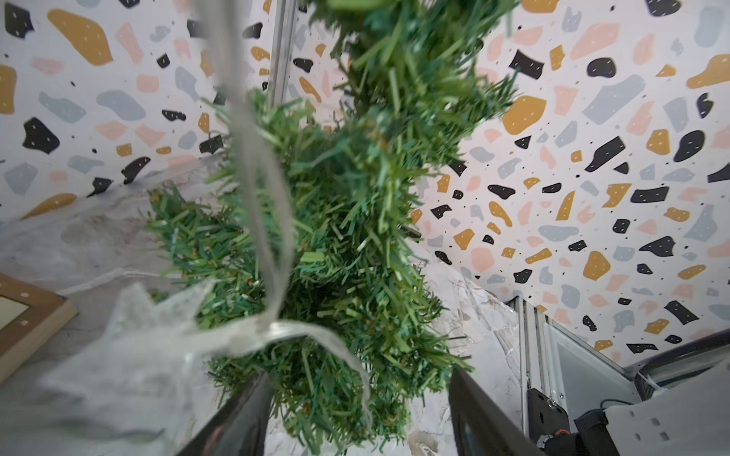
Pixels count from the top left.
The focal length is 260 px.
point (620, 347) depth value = 56.0 cm
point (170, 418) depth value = 26.0 cm
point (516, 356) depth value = 48.5 cm
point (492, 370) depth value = 44.5 cm
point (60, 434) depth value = 22.8 cm
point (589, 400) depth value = 48.3 cm
